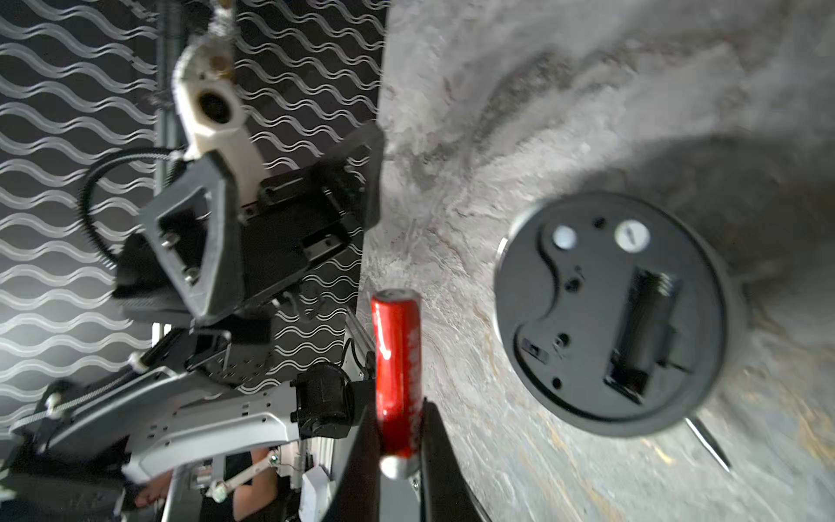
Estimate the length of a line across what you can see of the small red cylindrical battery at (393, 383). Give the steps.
Actual size ≈ 1.2 cm
Edge pixels: (376, 384), (421, 383)
Size in the image = √((421 − 376)² + (384 − 383)²) = 45 px
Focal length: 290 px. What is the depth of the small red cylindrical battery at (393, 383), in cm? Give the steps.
Distance = focal length × actual size / size in the image = 290 × 1.2 / 45 = 7.7 cm
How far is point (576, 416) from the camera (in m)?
0.157
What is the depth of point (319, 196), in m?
0.247
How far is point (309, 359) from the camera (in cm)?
74.5
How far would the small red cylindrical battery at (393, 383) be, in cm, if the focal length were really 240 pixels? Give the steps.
Distance = focal length × actual size / size in the image = 240 × 1.2 / 45 = 6.4 cm
